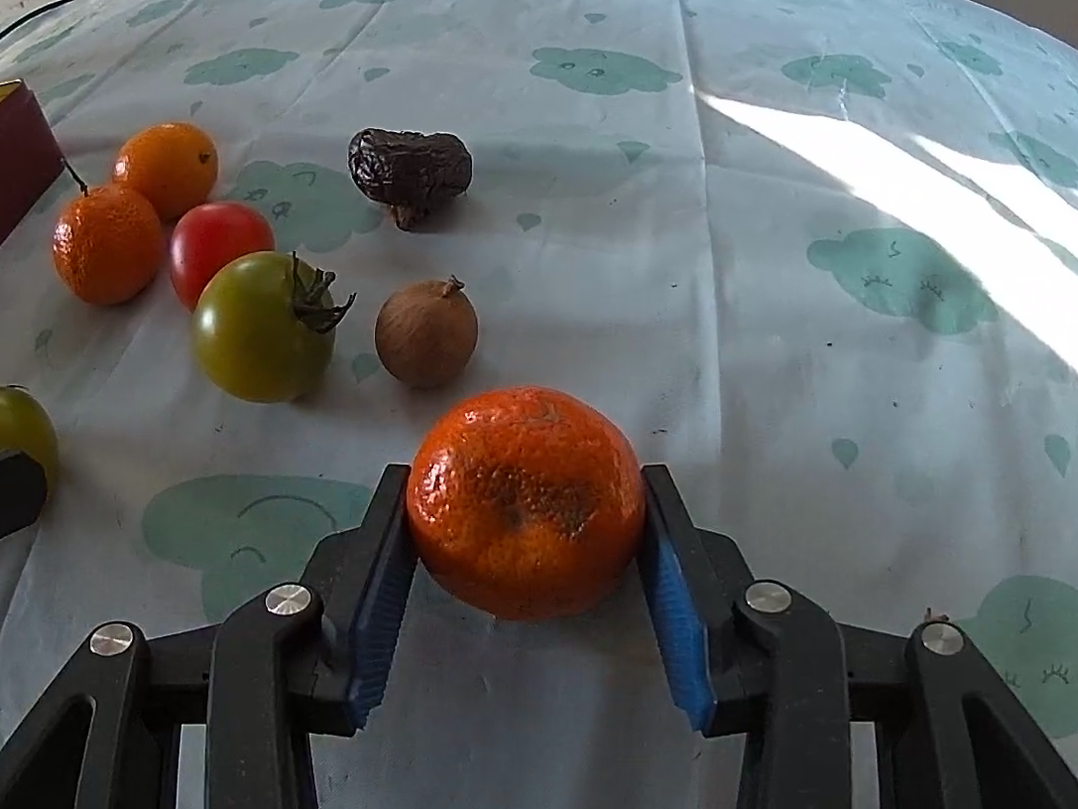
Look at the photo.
In top-left-origin pixel coordinates, would checking whether the y of the small brown fruit at (425, 331) exceeds the y of the mandarin at (525, 487) return true?

no

Suppose someone insists the red tomato at (210, 237) is not farther from the camera than the mandarin at (525, 487). Are they right or wrong?

wrong

If something struck the red tomato at (210, 237) on its right as seen in the photo, would the red tomato at (210, 237) move toward the middle or the edge of the frame?

the edge

Suppose the small brown fruit at (425, 331) is to be moved into the red tomato at (210, 237)'s column of the photo. Is the needed shift toward the right?

no

